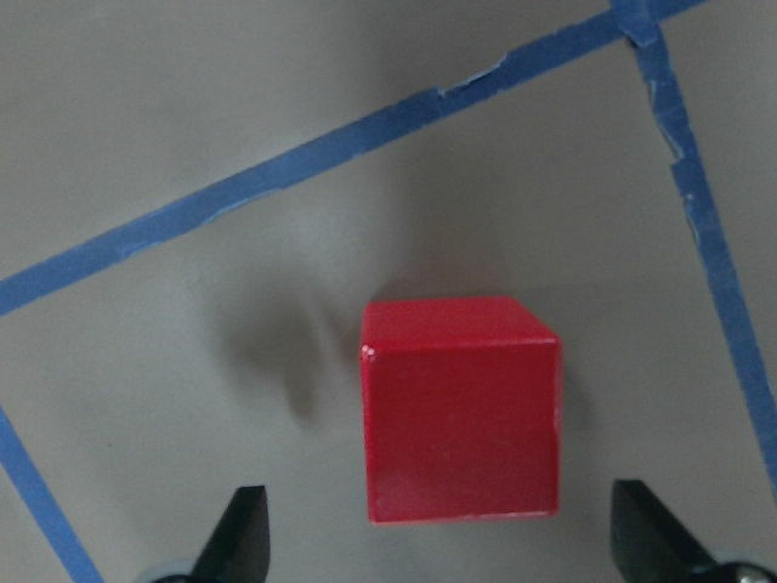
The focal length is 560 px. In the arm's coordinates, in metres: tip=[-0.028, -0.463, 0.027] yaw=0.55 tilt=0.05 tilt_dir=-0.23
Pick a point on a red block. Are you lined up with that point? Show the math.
Red block: pixel (463, 373)
Where the gripper would land: (435, 495)
Error right in the picture ≈ 0.005 m
Error up in the picture ≈ 0.042 m
Picture right, in the arm's axes = (cos(yaw), sin(yaw)) = (cos(0.55), sin(0.55)) = (0.853, 0.523)
Picture up, in the arm's axes = (-sin(yaw), cos(yaw)) = (-0.523, 0.853)
Move = error right × picture right + error up × picture up = 0.005 × (0.853, 0.523) + 0.042 × (-0.523, 0.853) = (-0.018, 0.038) m
Target = tip + move = (-0.028, -0.463) + (-0.018, 0.038) = (-0.046, -0.425) m
Distance to move = √((-0.018)² + 0.038²) = 0.042 m
Lined up (within 0.02 m)? 0.042 ≥ 0.02, so no
